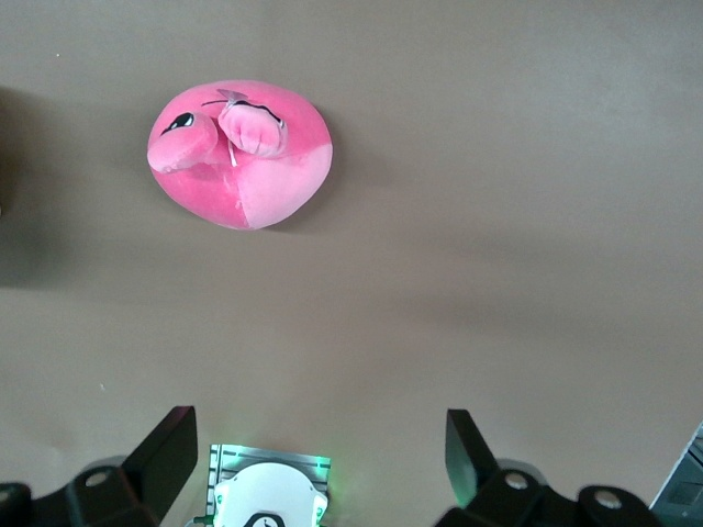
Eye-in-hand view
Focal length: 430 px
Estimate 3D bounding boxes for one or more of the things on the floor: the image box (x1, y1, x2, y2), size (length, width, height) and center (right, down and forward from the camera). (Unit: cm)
pink plush toy: [147, 80, 332, 229], [15.5, 13.6, 19.6], [-10.2, -10.7, 42.7] cm

